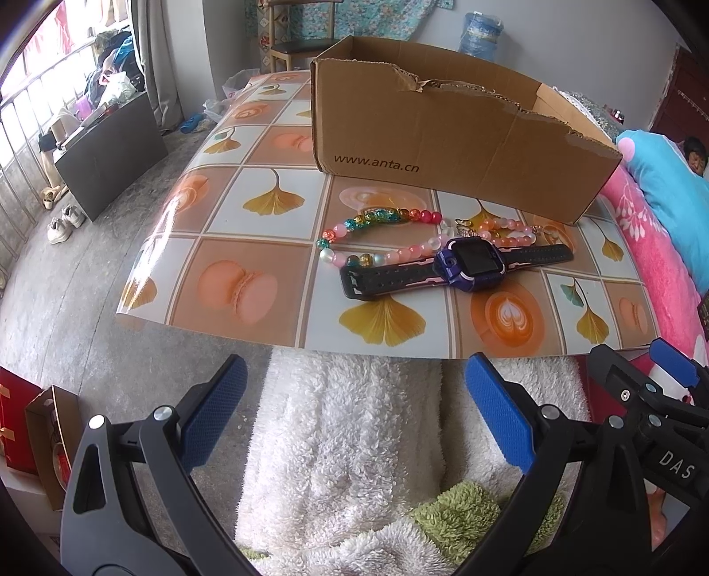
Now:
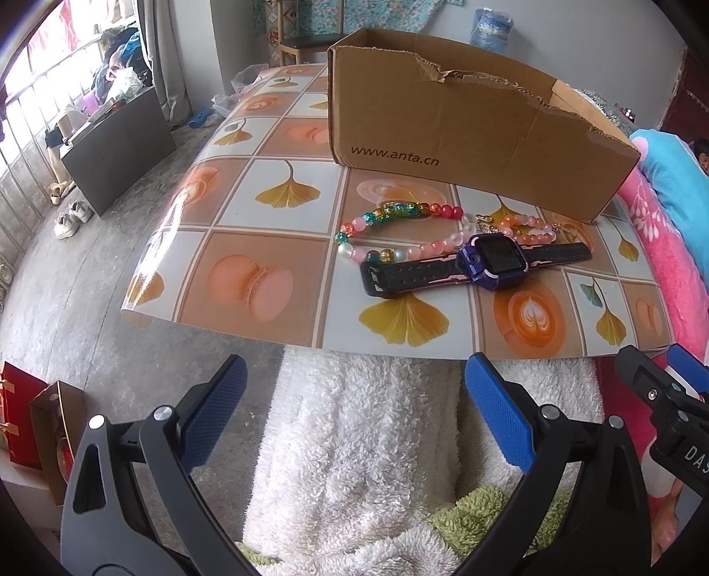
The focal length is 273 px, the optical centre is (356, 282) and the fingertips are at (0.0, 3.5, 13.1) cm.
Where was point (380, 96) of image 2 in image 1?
[359, 108]
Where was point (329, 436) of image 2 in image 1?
[312, 431]
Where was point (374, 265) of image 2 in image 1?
[353, 269]
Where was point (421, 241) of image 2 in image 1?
[400, 246]
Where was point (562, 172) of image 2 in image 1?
[542, 175]
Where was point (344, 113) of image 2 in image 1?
[327, 123]
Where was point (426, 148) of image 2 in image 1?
[407, 155]
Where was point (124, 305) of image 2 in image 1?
[118, 308]
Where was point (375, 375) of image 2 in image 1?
[356, 374]
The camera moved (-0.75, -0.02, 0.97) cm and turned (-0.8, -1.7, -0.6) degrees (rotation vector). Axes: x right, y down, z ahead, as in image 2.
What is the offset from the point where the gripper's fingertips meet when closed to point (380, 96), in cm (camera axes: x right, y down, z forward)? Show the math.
In image 1: (359, 108)
Lens distortion: too large to triangulate
Depth ≈ 16.6 cm
Right of the camera ≈ 1.7 cm
Down from the camera ≈ -13.6 cm
Offset = (right, down, depth) − fingertips = (1.7, -13.6, 16.6) − (0.0, 3.5, 13.1) = (1.7, -17.1, 3.5) cm
Between the fingers? no
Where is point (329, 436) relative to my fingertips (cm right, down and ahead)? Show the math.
In image 1: (312, 431)
Lens distortion: too large to triangulate
Depth ≈ 14.3 cm
Right of the camera ≈ -1.7 cm
Down from the camera ≈ 9.1 cm
Offset = (right, down, depth) − fingertips = (-1.7, 9.1, 14.3) − (0.0, 3.5, 13.1) = (-1.7, 5.6, 1.2) cm
Between the fingers? no
